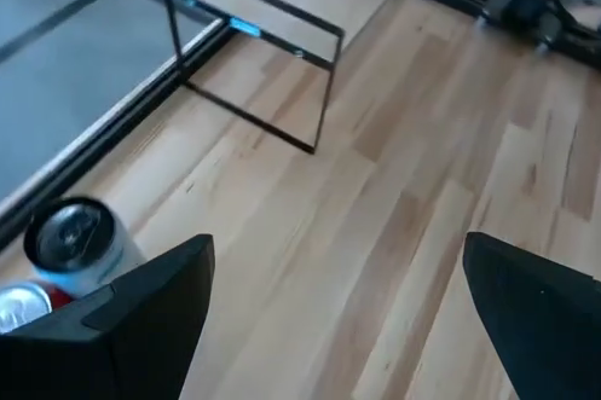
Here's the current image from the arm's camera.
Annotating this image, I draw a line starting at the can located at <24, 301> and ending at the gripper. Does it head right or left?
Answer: right
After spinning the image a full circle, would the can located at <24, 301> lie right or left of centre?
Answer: left
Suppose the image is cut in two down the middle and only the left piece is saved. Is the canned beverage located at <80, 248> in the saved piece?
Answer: yes
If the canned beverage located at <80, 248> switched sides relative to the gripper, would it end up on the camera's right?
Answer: yes
